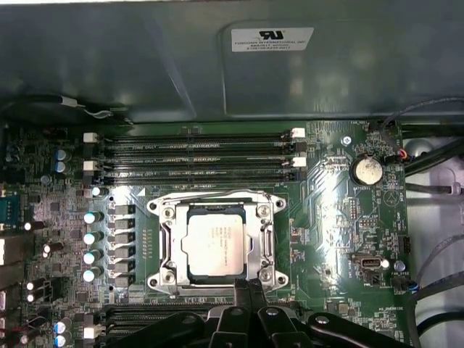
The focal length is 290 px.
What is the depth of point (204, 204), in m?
0.21
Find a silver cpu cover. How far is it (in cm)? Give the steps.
Position in the image: (216, 235)
Endpoints: (160, 244), (273, 241)
Apparent size = √((273 - 160)² + (244 - 241)²) = 113 px
Real size ≈ 8.2 cm
Distance from the camera = focal length × real size / apparent size = 290 × 8.2 / 113 = 21.0 cm
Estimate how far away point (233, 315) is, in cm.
10.8
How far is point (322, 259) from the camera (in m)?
0.21
